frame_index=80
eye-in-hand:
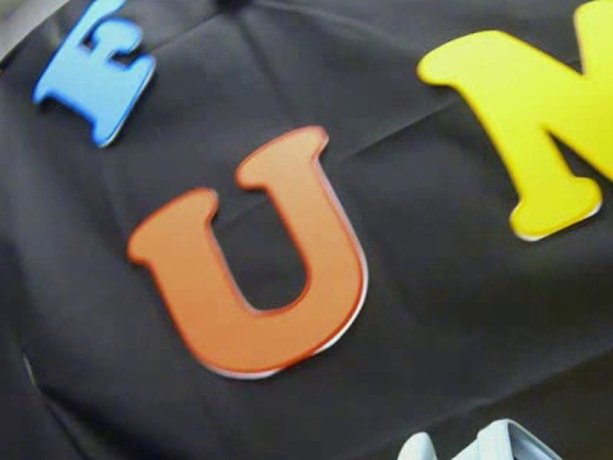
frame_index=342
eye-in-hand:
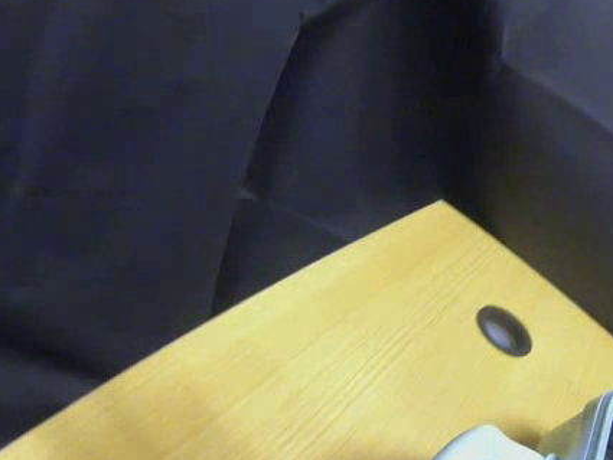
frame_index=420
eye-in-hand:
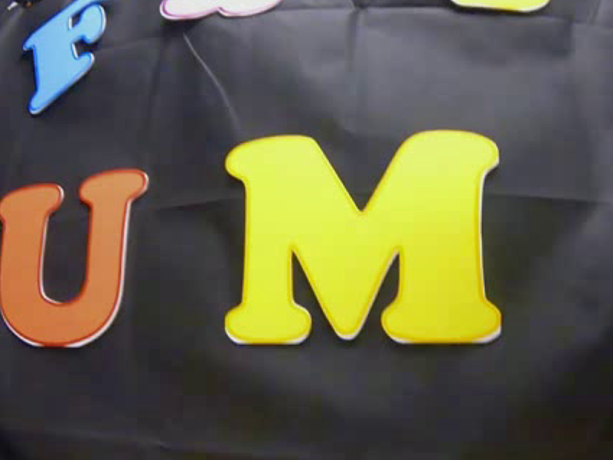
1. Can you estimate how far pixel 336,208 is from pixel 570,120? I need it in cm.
Approx. 34.4 centimetres.
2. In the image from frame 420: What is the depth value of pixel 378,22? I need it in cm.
Approx. 61.9 centimetres.
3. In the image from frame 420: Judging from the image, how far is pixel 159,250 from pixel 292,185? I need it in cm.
Approx. 20.0 centimetres.
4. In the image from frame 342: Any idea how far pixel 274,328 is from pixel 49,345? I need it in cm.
Approx. 49.9 centimetres.
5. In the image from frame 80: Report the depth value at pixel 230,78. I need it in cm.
Approx. 61.7 centimetres.
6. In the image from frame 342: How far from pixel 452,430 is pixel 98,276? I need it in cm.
Approx. 48.4 centimetres.
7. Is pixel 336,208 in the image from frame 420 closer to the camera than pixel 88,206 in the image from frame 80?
Yes.
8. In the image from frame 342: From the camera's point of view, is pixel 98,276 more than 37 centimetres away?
Yes.
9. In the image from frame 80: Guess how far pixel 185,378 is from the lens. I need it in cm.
Approx. 57.4 centimetres.
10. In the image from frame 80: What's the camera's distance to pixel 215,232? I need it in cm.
Approx. 59.0 centimetres.
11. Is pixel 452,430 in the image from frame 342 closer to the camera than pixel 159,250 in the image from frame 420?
Yes.
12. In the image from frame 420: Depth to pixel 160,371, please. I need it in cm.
Approx. 56.3 centimetres.
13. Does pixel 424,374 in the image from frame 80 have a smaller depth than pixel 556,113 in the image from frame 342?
No.
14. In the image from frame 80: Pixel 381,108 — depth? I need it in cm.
Approx. 53.6 centimetres.
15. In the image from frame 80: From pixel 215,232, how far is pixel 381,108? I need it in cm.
Approx. 26.7 centimetres.
